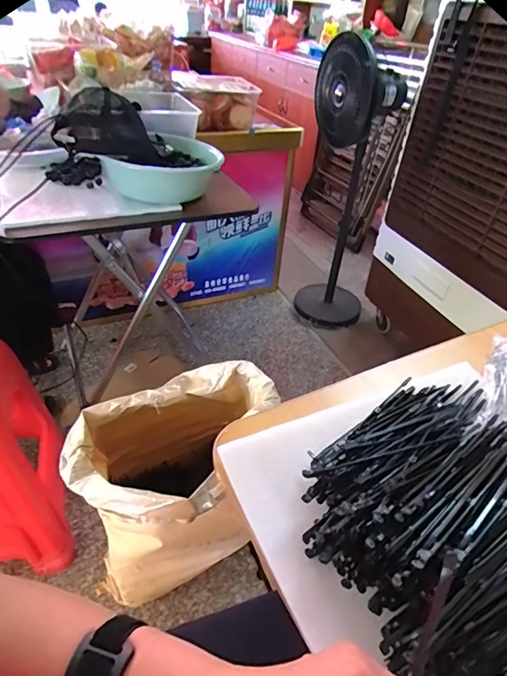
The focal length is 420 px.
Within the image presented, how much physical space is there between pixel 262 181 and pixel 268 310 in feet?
1.783

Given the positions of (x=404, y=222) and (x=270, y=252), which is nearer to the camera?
(x=404, y=222)

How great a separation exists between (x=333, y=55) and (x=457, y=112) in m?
0.424

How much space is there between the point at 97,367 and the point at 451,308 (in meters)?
1.246

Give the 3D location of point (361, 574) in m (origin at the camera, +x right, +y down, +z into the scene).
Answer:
(0.085, 0.185, 0.326)

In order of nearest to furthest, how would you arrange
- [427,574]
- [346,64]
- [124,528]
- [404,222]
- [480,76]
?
1. [427,574]
2. [124,528]
3. [480,76]
4. [346,64]
5. [404,222]

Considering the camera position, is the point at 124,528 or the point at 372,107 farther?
the point at 372,107

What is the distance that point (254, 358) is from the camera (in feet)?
5.361

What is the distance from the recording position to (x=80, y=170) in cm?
103.3

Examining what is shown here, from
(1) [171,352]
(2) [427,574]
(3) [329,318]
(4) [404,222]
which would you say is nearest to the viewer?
(2) [427,574]

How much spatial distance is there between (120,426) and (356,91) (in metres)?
1.161

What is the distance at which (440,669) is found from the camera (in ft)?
0.934

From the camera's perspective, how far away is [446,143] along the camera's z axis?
1261 mm

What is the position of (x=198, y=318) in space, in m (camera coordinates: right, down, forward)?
(-0.235, -0.082, 1.772)

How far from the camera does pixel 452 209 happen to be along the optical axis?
1302mm

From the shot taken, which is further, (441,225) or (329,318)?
(329,318)

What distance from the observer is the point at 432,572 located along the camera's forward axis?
314 millimetres

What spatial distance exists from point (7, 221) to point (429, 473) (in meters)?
0.938

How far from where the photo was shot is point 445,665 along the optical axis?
11.26 inches

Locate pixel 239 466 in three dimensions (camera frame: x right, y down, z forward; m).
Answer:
(-0.014, 0.130, 0.422)

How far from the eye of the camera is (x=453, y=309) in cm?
132.5

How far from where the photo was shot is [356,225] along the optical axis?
227.1cm

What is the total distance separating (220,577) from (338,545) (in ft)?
2.693
